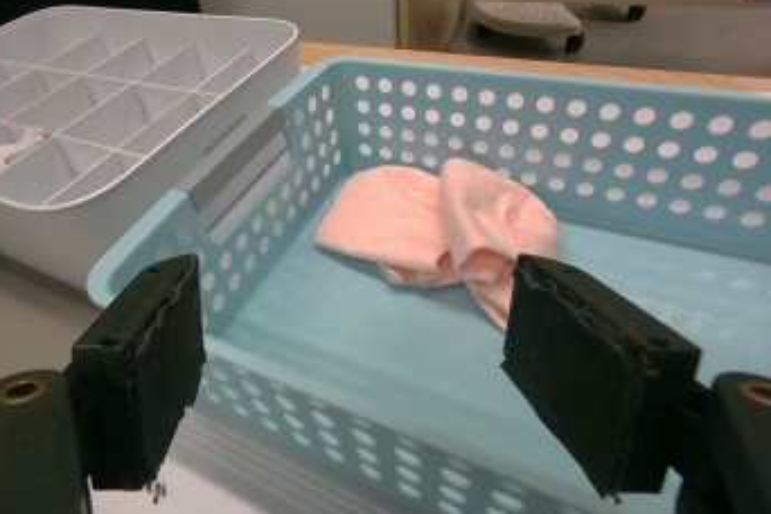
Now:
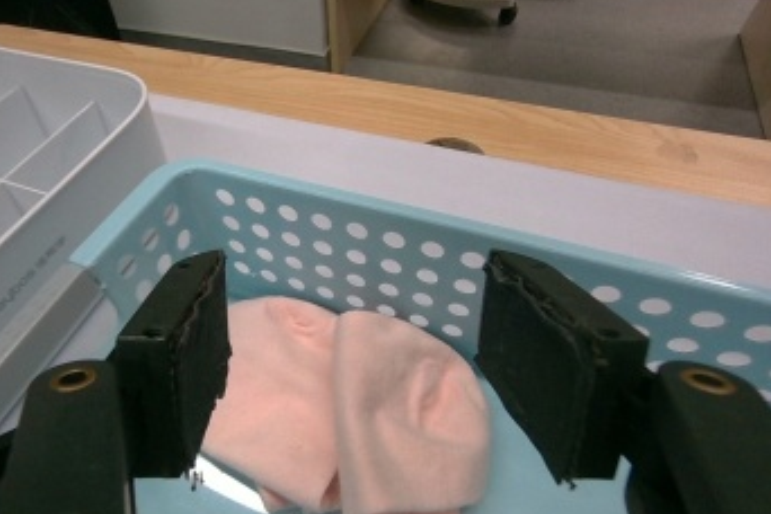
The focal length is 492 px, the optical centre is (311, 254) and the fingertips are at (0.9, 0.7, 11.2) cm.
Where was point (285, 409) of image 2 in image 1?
[404, 225]
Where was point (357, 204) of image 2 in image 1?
[462, 70]
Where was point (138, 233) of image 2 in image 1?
[307, 97]
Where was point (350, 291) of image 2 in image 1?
[449, 154]
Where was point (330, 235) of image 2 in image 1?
[438, 103]
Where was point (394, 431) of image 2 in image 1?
[488, 220]
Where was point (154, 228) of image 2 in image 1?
[315, 98]
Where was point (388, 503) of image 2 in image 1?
[487, 242]
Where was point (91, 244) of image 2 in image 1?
[280, 96]
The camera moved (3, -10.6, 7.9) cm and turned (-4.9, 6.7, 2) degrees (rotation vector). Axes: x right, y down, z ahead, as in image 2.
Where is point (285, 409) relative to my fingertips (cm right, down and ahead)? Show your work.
Same point in image 1: (404, 225)
Lens distortion: small
With the camera's turn undone = (404, 225) rotated by (4.9, -6.7, -2) degrees = (344, 181)
Parallax in y = 181 − 409 = -228 px
Pixels from centre = 181 − 254 = -73 px
Depth = (focal length × move down − pixels from centre × move ahead) ÷ parallax = (492 × (-10.6) − (-73) × 7.9) ÷ (-228) = (-5215.2 − (-576.7)) ÷ (-228) = -4638.5 ÷ (-228) = 20.3 cm
Right of the camera = (x − centre x) × depth ÷ focal length = (285 − 311) × 20.3 ÷ 492 = -1.1 cm
Down from the camera = (y − centre y) × depth ÷ focal length = (409 − 254) × 20.3 ÷ 492 = 6.4 cm
From the fingertips = (right, down, depth) − fingertips = (-1.1, 6.4, 20.3) − (0.9, 0.7, 11.2) = (-2.0, 5.7, 9.1) cm
Between the fingers? no
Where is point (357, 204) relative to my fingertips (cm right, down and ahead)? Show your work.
Same point in image 1: (462, 70)
Lens distortion: small
With the camera's turn undone = (462, 70) rotated by (4.9, -6.7, -2) degrees = (398, 22)
Parallax in y = 22 − 204 = -182 px
Pixels from centre = 22 − 254 = -232 px
Depth = (focal length × move down − pixels from centre × move ahead) ÷ parallax = (492 × (-10.6) − (-232) × 7.9) ÷ (-182) = (-5215.2 − (-1832.8)) ÷ (-182) = -3382.4 ÷ (-182) = 18.6 cm
Right of the camera = (x − centre x) × depth ÷ focal length = (357 − 311) × 18.6 ÷ 492 = 1.7 cm
Down from the camera = (y − centre y) × depth ÷ focal length = (204 − 254) × 18.6 ÷ 492 = -1.9 cm
From the fingertips = (right, down, depth) − fingertips = (1.7, -1.9, 18.6) − (0.9, 0.7, 11.2) = (0.8, -2.6, 7.4) cm
Between the fingers? no
